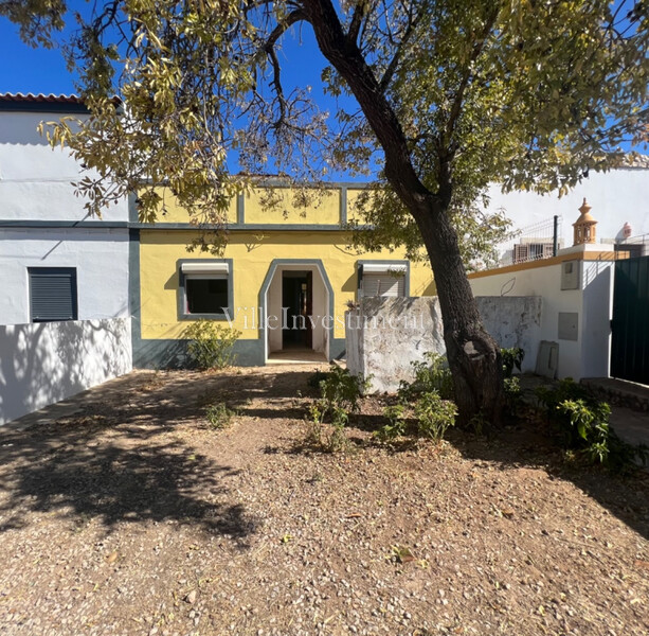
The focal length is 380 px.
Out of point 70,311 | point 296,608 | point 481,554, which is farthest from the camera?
point 70,311

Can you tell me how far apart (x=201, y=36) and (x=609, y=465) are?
4.78m

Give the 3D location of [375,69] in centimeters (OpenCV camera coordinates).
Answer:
(71, -344, 534)

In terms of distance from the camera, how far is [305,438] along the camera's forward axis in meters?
4.04

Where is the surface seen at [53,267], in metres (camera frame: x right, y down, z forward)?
(-6.27, -1.16, 8.91)

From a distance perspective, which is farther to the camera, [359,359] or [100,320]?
[100,320]

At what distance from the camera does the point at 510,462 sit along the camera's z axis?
3.47 metres

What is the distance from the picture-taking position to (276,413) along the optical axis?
17.0 ft

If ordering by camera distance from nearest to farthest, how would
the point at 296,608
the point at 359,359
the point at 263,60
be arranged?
the point at 296,608 < the point at 263,60 < the point at 359,359

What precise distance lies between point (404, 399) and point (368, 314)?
163cm

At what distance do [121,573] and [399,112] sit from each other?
222 inches

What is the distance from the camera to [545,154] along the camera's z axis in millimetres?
4062

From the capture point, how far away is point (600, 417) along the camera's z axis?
3.31 m

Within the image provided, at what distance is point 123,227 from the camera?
29.2 feet

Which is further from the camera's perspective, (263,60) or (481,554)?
(263,60)

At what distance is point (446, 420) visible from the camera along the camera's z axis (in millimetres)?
3689

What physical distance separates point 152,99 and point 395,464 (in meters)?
3.61

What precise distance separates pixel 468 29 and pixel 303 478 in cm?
458

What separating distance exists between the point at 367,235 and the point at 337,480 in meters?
4.32

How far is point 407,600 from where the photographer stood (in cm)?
199

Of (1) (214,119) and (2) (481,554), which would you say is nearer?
(2) (481,554)

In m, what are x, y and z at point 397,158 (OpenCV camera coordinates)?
(0.78, -1.69, 4.09)

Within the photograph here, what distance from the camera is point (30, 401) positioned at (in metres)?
5.46
